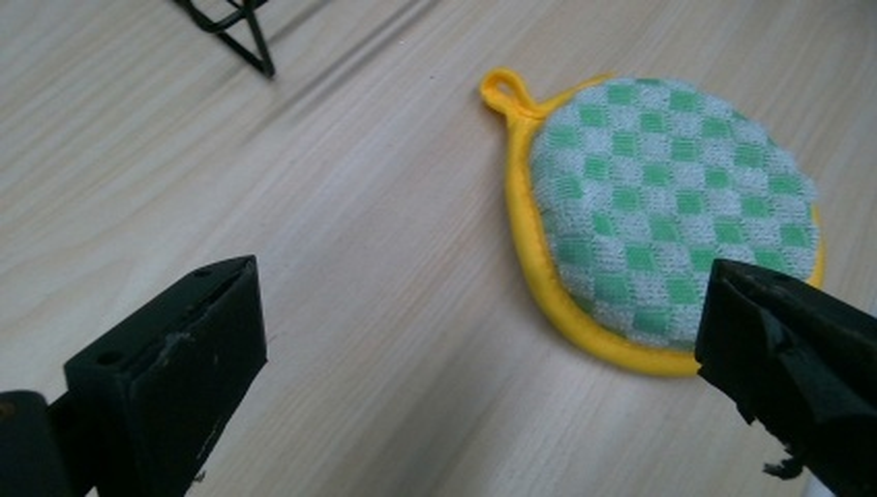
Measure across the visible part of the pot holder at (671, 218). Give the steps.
Real size ≈ 10.9 cm
Opposite edges: (513, 241), (803, 174)
Size in pixels = √((803 − 513)² + (241 − 174)²) = 298 px
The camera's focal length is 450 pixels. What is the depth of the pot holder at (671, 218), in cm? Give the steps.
Distance from the camera = focal length × real size ÷ size in pixels = 450 × 10.9 ÷ 298 = 16.5 cm
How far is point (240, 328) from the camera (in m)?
0.08
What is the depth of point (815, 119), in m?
0.21
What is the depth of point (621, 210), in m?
0.15
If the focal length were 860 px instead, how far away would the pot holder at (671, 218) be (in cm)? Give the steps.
Distance from the camera = focal length × real size ÷ size in pixels = 860 × 10.9 ÷ 298 = 31.5 cm
